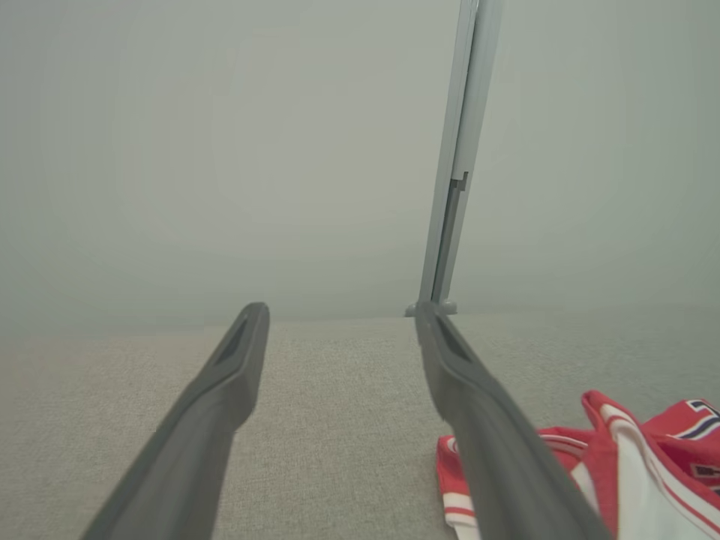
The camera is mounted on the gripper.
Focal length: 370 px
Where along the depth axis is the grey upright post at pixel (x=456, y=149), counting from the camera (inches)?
25.1in.
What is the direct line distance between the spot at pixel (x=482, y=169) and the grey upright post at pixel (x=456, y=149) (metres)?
0.064m.
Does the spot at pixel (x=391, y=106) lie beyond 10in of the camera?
Yes.
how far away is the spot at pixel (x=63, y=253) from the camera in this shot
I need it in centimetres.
51.4cm.
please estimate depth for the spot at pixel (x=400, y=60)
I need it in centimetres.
53.4cm.
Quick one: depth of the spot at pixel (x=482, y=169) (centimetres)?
66.1cm.
